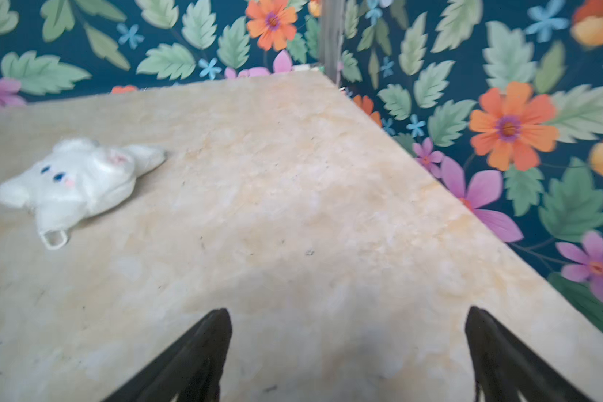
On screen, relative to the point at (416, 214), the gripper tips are lower.
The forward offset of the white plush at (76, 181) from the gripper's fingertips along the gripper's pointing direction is 0.11 metres.
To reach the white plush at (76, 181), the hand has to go left.
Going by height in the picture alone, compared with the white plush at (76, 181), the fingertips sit lower.
